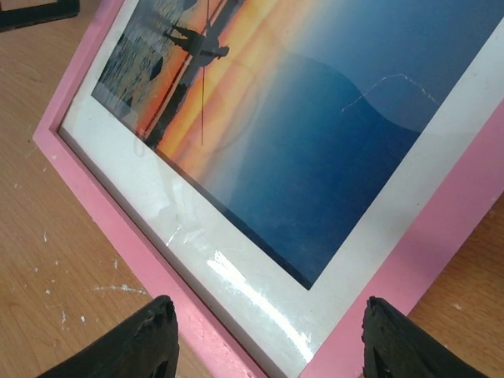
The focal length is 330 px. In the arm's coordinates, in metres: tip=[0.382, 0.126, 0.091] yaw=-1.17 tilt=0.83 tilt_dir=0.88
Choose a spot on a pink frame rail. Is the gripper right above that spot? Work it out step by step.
Pink frame rail: at (491, 161)
Spot straight below the gripper: (340, 295)
Offset right in the picture ≈ 0.070 m
Offset up in the picture ≈ 0.056 m
Picture right, in the arm's axes = (cos(yaw), sin(yaw)) = (cos(-1.17), sin(-1.17)) = (0.390, -0.921)
Picture up, in the arm's axes = (-sin(yaw), cos(yaw)) = (0.921, 0.390)
Move = offset right · picture right + offset up · picture up = 0.070 · (0.390, -0.921) + 0.056 · (0.921, 0.390) = (0.079, -0.043) m
New position = tip + move = (0.382, 0.126) + (0.079, -0.043) = (0.461, 0.083) m
Length of the move = √(0.079² + (-0.043)²) = 0.090 m
Lined up (within 0.02 m)? 0.090 ≥ 0.02, so no
